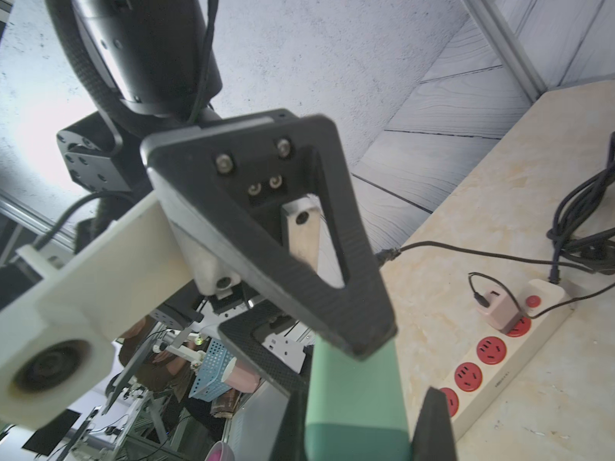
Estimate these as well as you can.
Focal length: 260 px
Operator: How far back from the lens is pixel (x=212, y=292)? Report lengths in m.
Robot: approx. 0.129 m
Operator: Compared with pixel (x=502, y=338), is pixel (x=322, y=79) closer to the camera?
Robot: nope
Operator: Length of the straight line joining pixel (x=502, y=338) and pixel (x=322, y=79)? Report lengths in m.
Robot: approx. 0.588 m
